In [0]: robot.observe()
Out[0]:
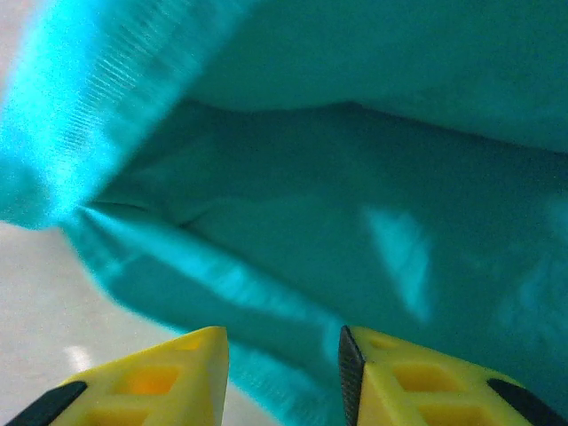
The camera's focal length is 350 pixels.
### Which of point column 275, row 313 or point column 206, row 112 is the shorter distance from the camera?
Point column 275, row 313, it seems.

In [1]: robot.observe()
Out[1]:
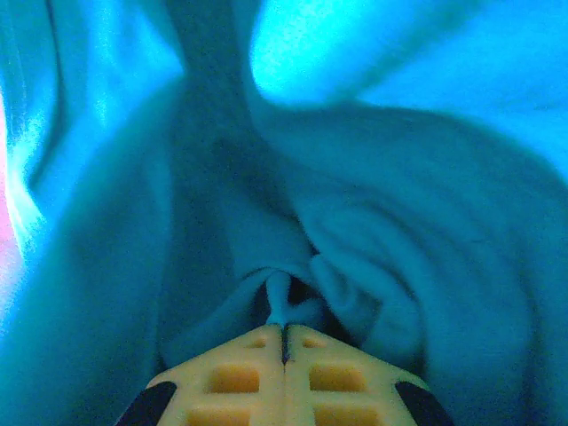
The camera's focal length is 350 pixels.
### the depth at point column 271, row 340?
Approximately 3.2 inches.

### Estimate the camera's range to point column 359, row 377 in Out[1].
I'd say 2.7 inches.

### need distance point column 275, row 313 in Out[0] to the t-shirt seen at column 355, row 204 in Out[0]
Approximately 2.8 inches.

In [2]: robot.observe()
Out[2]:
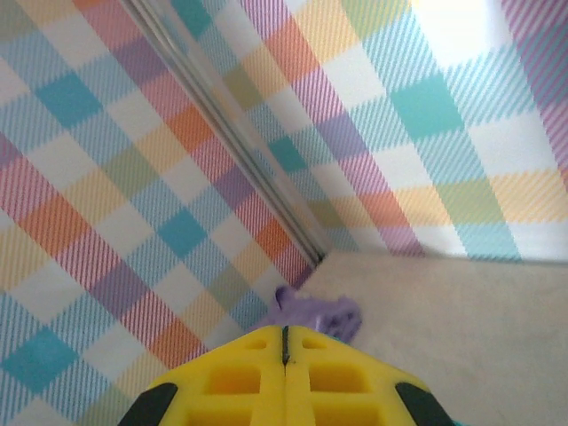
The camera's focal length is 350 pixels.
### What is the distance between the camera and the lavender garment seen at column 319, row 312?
Depth: 26.4 inches.

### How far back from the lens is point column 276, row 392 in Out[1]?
Approximately 2.4 inches.

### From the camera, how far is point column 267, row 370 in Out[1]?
It's roughly 2.7 inches from the lens.

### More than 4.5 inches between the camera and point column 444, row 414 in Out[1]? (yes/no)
No

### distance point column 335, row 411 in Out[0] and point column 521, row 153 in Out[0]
Approximately 6.7 inches.

